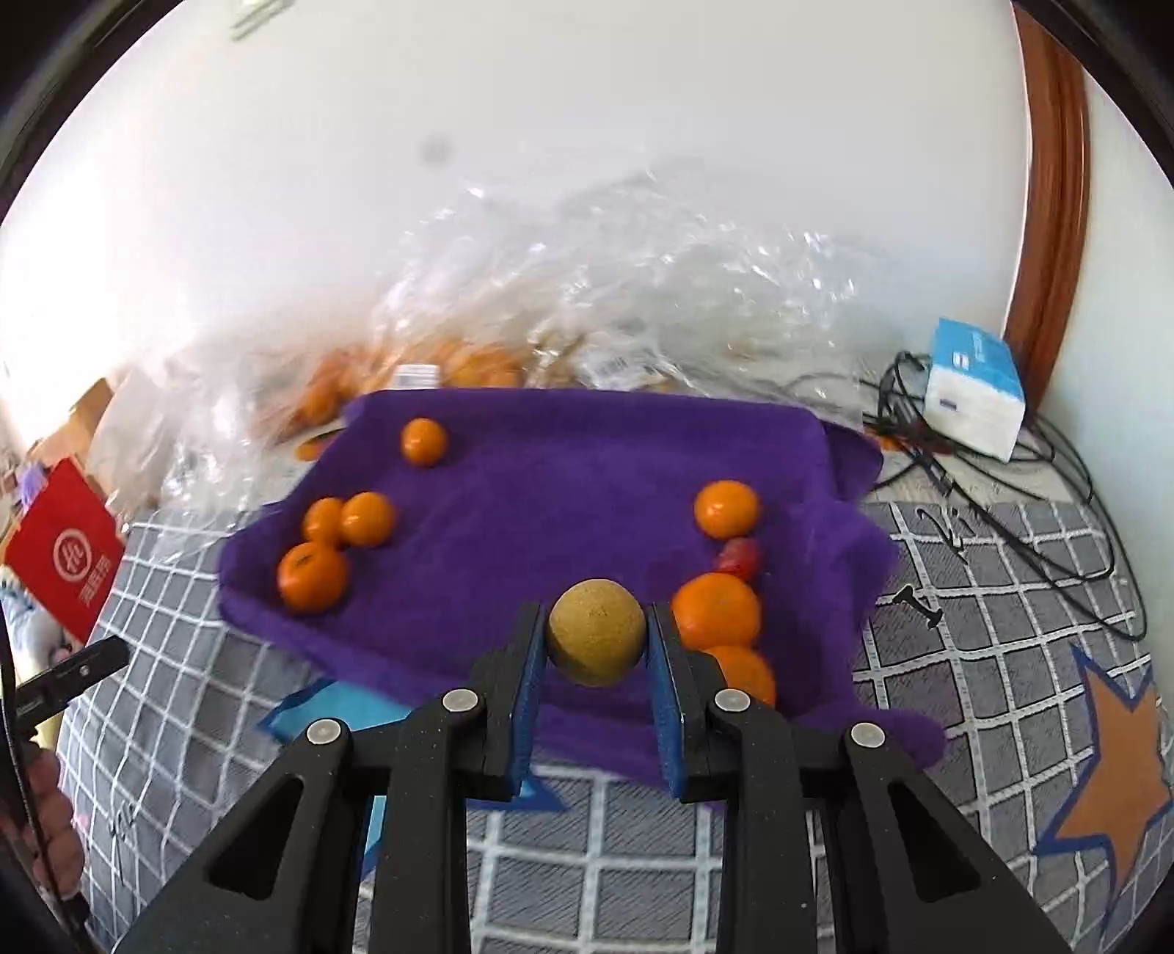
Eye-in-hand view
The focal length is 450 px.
Prompt: What is the depth of the small yellow fruit at (596, 630) relative to the small red fruit at (739, 558), as seen from the camera: closer or farther?
A) closer
B) farther
Response: A)

Prompt: Is the small yellow fruit at (596, 630) less than 1cm wide from edge to edge?
A) No
B) Yes
Response: A)

